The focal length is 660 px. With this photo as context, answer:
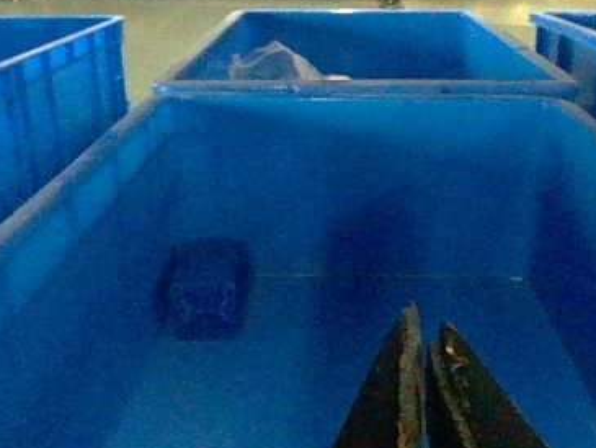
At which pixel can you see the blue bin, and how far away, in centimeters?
(28, 265), 29.8 centimeters

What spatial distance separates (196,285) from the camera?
0.471m

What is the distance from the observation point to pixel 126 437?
407 millimetres

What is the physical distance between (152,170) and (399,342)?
401mm

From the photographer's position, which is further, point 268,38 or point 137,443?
point 268,38

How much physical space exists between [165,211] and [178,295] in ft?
0.217

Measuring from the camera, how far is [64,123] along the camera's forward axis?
0.771 meters

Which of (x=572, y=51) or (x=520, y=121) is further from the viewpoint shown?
(x=572, y=51)

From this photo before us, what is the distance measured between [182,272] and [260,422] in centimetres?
12.9

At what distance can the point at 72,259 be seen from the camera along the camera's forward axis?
342mm

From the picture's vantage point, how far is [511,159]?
1.642 ft

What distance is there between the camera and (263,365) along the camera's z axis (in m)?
0.461

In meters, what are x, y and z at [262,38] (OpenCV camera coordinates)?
(-0.050, -0.267, 0.945)

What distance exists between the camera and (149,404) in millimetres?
432

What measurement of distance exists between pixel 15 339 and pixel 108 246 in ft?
0.363

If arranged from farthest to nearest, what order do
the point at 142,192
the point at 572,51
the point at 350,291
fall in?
1. the point at 572,51
2. the point at 350,291
3. the point at 142,192

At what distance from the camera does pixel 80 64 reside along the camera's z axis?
814mm

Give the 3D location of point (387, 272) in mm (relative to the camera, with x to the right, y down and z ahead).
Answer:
(76, 40, 551)
